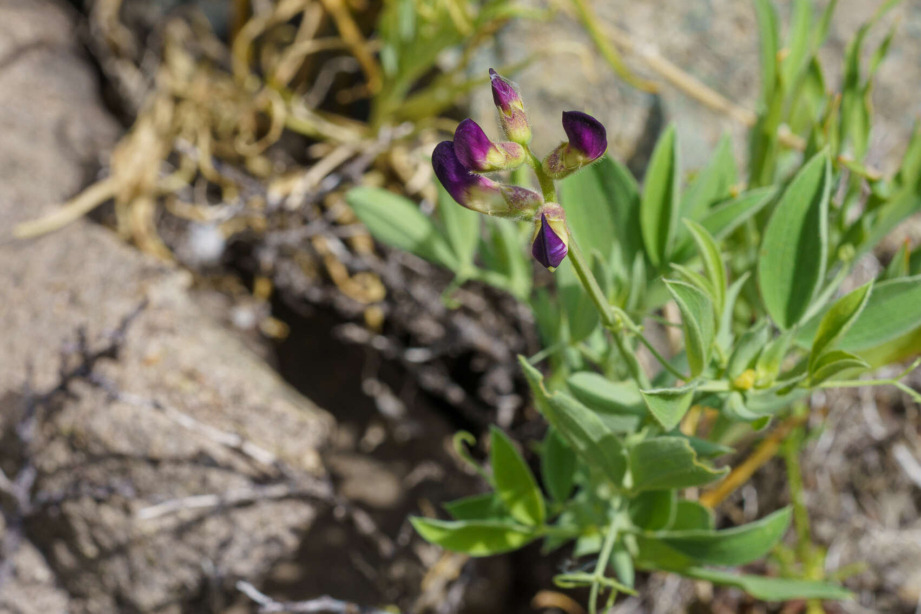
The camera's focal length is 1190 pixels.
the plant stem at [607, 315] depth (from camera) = 0.204 m
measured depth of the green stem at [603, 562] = 0.230 m
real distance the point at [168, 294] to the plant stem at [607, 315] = 0.177 m
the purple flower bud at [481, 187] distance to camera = 0.179 m
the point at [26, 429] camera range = 0.313 m
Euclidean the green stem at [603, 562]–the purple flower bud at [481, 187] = 0.088 m
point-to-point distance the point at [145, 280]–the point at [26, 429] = 0.051 m
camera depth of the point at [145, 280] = 0.338 m
